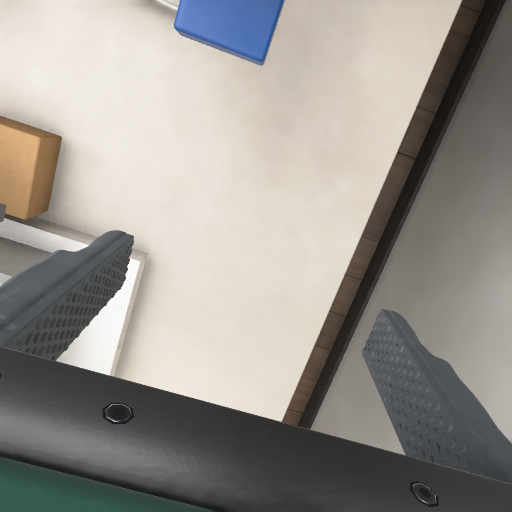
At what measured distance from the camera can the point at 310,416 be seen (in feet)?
4.48

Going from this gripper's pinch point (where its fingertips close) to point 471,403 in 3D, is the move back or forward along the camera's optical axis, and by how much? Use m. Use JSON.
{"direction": "back", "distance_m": 0.060}

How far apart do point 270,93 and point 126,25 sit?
146mm

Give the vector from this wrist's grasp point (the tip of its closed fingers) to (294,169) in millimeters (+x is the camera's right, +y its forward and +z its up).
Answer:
(40, 238, 105)

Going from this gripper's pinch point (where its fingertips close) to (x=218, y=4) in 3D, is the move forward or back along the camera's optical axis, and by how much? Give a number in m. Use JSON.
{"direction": "forward", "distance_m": 0.028}

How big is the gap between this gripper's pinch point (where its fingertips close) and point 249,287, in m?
0.28

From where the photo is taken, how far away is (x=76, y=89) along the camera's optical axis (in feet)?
1.32

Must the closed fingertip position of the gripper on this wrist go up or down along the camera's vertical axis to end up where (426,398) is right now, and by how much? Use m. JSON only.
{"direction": "down", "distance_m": 0.026}

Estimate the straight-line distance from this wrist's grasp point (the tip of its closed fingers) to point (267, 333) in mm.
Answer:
302

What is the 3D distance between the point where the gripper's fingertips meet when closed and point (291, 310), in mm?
290

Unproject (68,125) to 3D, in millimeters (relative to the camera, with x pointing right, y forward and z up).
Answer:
(-185, 414, 129)

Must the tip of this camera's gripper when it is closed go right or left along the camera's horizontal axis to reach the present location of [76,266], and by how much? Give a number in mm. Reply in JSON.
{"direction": "left", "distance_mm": 55}

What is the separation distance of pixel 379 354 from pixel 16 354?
0.452ft

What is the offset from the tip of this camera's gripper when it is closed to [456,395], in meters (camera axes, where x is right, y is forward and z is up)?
(0.062, -0.059, -0.024)

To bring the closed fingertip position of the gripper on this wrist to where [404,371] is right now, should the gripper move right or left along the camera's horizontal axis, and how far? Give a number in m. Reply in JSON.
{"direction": "right", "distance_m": 0.054}

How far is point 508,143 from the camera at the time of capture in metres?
0.80

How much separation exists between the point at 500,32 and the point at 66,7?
0.99 m

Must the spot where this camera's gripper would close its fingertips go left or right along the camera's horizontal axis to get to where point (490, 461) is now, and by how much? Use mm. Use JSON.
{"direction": "right", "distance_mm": 58}

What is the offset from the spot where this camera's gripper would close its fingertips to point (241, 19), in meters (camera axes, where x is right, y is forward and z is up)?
(-0.006, 0.030, 0.139)

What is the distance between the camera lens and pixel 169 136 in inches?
16.36
